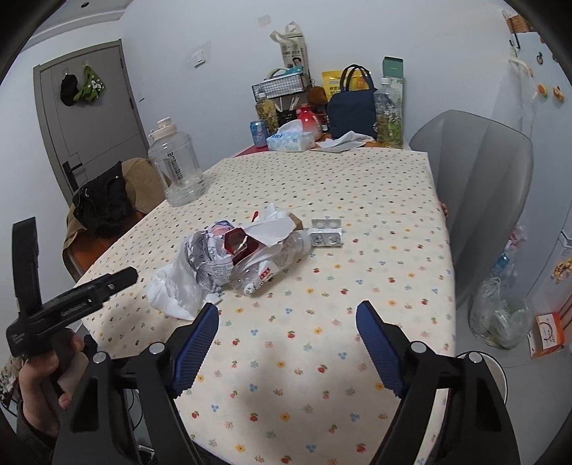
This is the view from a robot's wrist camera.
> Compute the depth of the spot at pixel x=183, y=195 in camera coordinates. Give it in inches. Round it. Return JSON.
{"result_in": 20}
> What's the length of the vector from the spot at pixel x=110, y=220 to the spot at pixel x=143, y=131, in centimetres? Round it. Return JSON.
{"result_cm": 137}
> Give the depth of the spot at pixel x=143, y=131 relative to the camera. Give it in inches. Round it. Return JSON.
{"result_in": 56}
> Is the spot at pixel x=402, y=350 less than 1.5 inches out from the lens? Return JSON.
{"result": false}
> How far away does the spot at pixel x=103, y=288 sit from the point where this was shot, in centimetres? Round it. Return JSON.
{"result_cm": 14}
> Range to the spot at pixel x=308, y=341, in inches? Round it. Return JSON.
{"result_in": 8}
